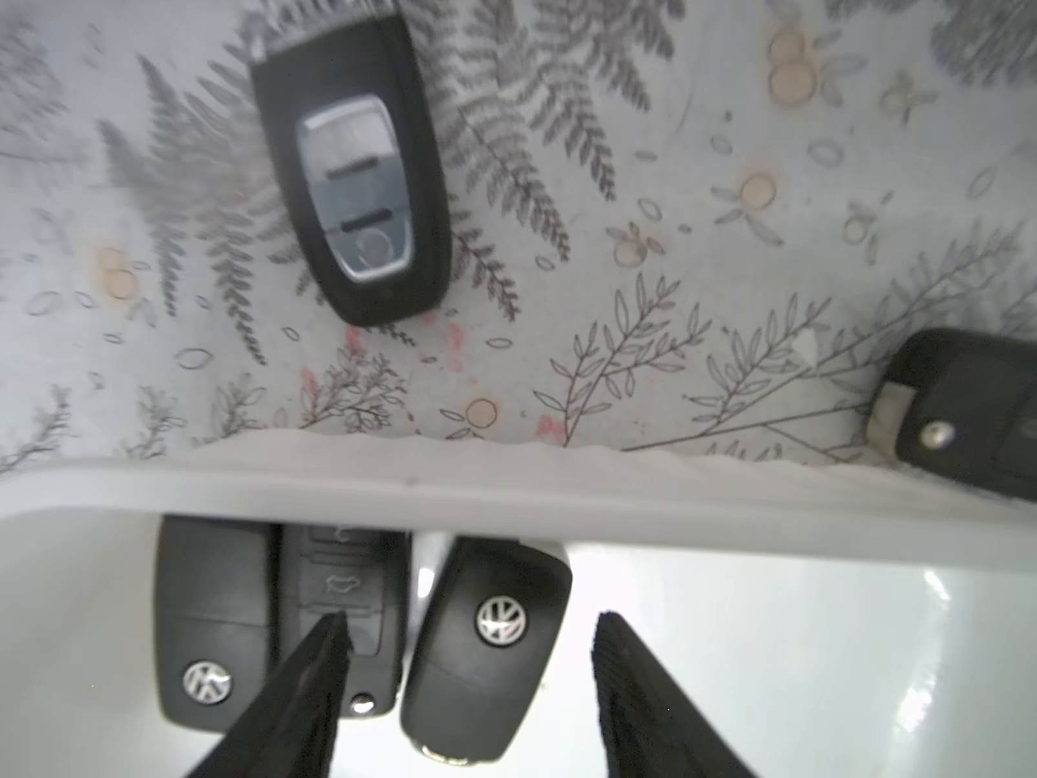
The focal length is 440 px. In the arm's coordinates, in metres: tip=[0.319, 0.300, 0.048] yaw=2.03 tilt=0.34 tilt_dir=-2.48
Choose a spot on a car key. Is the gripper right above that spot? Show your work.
Car key: pixel (488, 646)
Going straight down, the gripper lands at: (476, 598)
Error right in the picture ≈ 0.004 m
Error up in the picture ≈ -0.013 m
Picture right, in the arm's axes = (cos(yaw), sin(yaw)) = (cos(2.03), sin(2.03)) = (-0.443, 0.896)
Picture up, in the arm's axes = (-sin(yaw), cos(yaw)) = (-0.896, -0.443)
Move = error right × picture right + error up × picture up = 0.004 × (-0.443, 0.896) + (-0.013) × (-0.896, -0.443) = (0.010, 0.009) m
Target = tip + move = (0.319, 0.300) + (0.010, 0.009) = (0.329, 0.309) m
Length of the move = √(0.010² + 0.009²) = 0.013 m
Lined up (within 0.02 m)? 0.013 < 0.02, so yes
